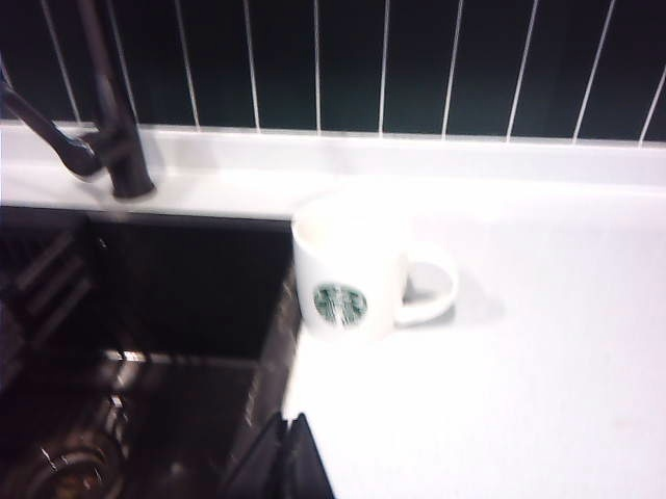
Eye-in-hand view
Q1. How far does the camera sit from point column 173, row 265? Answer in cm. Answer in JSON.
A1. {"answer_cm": 53.7}

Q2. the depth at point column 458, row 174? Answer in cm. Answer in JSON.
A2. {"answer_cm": 59.2}

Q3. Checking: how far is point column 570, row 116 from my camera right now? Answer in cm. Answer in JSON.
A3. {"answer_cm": 55.3}

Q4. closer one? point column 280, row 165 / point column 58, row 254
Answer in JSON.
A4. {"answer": "point column 58, row 254"}

